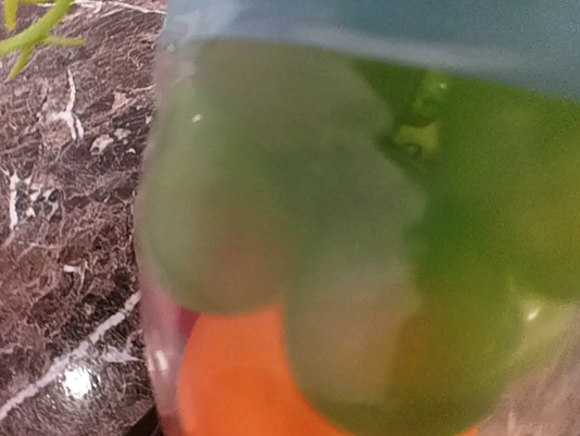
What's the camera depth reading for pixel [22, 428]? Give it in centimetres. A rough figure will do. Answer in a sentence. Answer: That's 14 cm.
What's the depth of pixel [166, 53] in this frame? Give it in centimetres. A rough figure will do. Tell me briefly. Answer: Maybe 26 cm.
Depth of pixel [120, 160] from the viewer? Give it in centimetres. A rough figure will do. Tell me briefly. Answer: Around 21 cm.
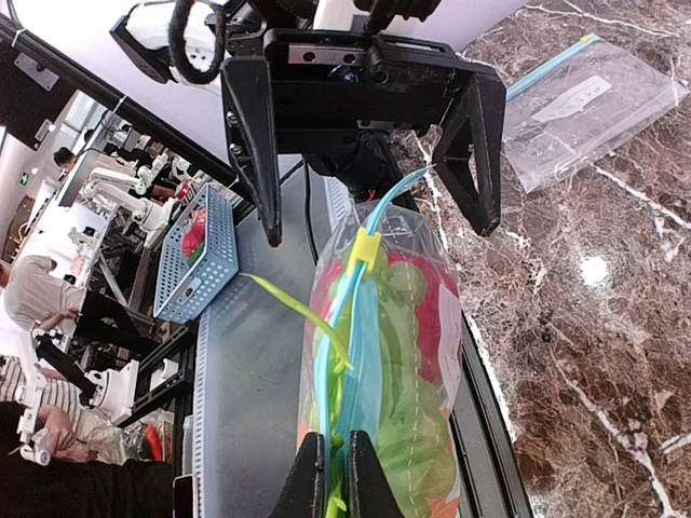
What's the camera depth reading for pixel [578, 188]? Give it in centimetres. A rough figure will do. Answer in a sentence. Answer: That's 31 cm.
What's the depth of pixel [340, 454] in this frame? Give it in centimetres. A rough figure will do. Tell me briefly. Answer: Maybe 9 cm.
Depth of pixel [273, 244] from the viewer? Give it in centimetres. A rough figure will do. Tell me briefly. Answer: Around 14 cm.
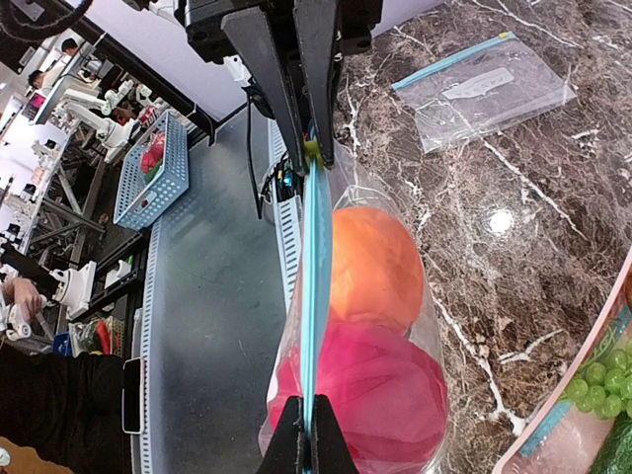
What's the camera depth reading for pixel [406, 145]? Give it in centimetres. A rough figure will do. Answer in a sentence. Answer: That's 44 cm.
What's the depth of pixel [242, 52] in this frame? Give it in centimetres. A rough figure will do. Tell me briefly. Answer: Maybe 13 cm.
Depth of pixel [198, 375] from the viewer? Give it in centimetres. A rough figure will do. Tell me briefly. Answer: Around 49 cm.
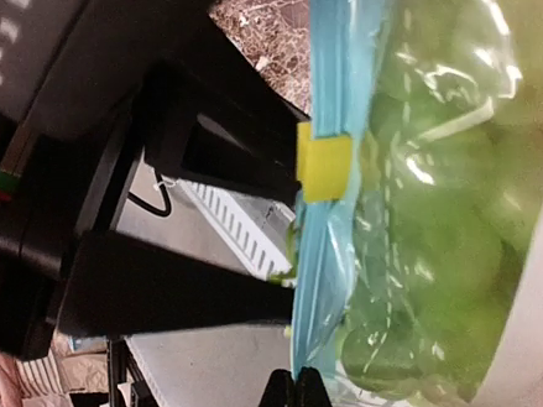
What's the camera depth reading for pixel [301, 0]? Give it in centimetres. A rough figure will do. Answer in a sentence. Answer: That's 23 cm.
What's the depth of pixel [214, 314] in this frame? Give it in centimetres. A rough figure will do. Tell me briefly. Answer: Maybe 9 cm.
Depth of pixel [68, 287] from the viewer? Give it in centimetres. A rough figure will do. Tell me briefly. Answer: Around 7 cm.
